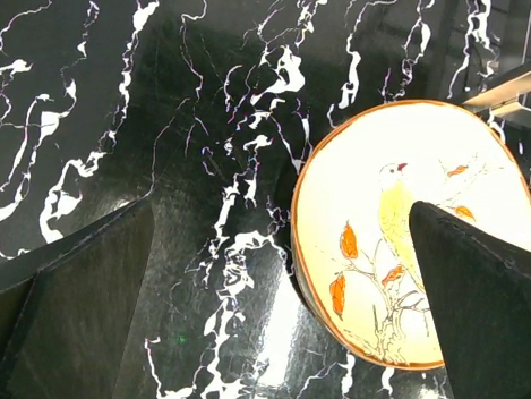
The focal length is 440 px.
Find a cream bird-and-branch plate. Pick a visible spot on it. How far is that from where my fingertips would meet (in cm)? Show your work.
Where the fingertips would meet: pixel (284, 214), depth ≈ 14.9 cm
Cream bird-and-branch plate: pixel (405, 152), depth ≈ 35.0 cm
Forward = object depth - fingertip depth = 35.0 - 14.9 = 20.1 cm
Right of the fingertips ≈ 9.3 cm
Down from the fingertips ≈ -2.3 cm
Total distance = √(forward² + right² + down²) = √(20.1² + 9.3² + (-2.3)²) = 22.3 cm
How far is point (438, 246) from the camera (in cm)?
12.4
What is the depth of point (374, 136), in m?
0.339
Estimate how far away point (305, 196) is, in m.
0.320
